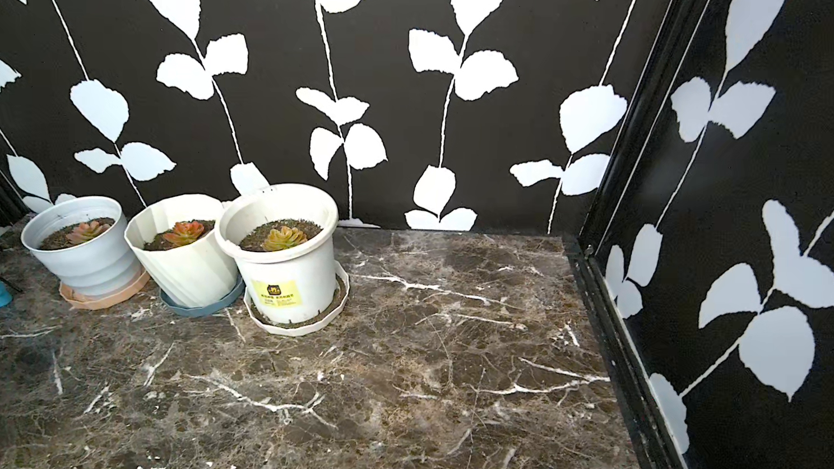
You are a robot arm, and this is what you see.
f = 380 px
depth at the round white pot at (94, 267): 0.561 m
